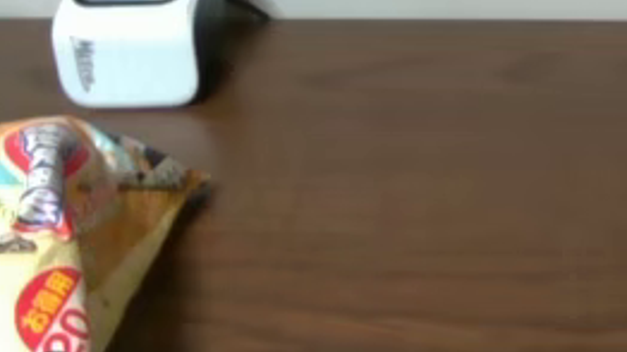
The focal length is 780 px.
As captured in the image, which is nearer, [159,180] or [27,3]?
[159,180]

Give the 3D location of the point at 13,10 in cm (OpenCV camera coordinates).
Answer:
(-24.0, -13.7, 69.0)

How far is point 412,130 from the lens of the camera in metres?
0.47

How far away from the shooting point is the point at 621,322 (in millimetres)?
315

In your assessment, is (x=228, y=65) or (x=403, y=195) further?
(x=228, y=65)

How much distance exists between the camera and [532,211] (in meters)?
0.39

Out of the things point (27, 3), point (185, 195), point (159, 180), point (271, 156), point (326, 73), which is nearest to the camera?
point (159, 180)

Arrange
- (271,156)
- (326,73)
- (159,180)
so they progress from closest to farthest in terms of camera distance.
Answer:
(159,180), (271,156), (326,73)

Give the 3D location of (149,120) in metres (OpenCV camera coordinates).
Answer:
(-0.099, -0.035, 0.517)

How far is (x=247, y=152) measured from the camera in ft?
1.54

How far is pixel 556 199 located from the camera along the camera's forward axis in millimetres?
391

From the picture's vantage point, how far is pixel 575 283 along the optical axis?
1.111 feet

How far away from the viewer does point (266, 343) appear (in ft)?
1.11

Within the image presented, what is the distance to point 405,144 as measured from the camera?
0.46 metres

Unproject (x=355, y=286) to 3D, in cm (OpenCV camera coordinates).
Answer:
(2.0, 5.0, 36.0)

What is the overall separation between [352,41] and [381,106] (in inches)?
4.08

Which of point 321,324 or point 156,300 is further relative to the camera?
point 156,300

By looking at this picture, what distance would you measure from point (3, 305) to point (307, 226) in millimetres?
169

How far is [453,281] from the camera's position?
35.3cm

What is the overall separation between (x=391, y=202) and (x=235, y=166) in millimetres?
99

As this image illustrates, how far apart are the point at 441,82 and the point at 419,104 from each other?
0.03 meters

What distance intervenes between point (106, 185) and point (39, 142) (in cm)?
3.0

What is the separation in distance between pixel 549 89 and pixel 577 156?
82mm
